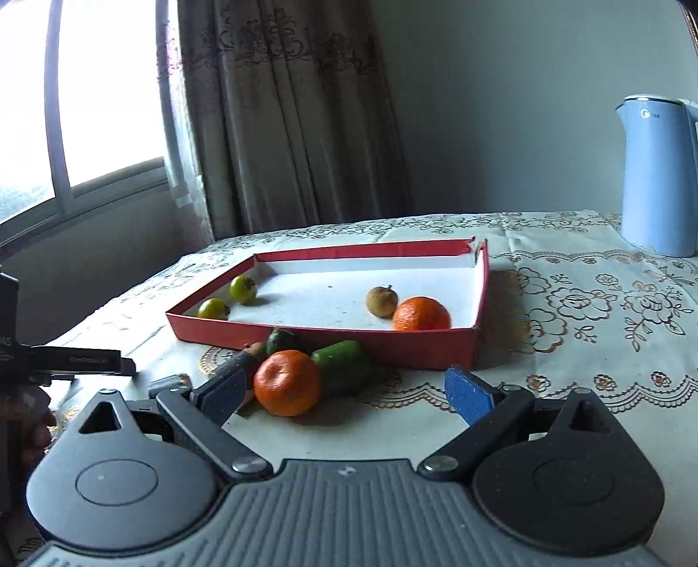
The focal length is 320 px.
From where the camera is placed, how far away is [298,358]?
0.668 feet

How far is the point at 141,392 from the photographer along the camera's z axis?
246 millimetres

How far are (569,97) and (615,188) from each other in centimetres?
31.6

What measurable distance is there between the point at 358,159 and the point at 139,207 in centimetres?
80.6

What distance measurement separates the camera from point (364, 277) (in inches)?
15.36

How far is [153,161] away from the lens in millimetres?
833

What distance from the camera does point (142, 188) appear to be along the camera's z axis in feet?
2.70

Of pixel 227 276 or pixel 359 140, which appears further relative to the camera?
pixel 359 140

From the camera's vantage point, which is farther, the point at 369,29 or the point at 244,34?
the point at 369,29

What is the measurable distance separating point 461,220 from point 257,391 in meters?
0.50

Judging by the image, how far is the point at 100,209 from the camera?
74.9cm

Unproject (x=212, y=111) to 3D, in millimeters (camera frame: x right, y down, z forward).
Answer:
(-363, -485, 740)

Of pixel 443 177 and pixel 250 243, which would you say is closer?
pixel 250 243

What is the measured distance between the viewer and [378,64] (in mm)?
1119

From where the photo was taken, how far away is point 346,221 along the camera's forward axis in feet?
3.65

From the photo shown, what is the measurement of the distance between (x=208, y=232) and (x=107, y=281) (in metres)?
0.37

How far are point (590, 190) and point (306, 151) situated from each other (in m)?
0.92

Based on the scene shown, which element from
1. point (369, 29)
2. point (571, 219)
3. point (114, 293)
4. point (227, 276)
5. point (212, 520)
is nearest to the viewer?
point (212, 520)

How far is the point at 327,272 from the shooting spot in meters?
0.42

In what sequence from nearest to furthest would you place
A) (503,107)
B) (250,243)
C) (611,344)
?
(611,344) < (250,243) < (503,107)

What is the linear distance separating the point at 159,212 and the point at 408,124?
3.240 feet

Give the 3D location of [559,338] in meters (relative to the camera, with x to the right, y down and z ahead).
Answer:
(0.167, 0.038, 0.214)

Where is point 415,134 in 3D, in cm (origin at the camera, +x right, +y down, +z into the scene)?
(27.9, -62.3, 118.4)
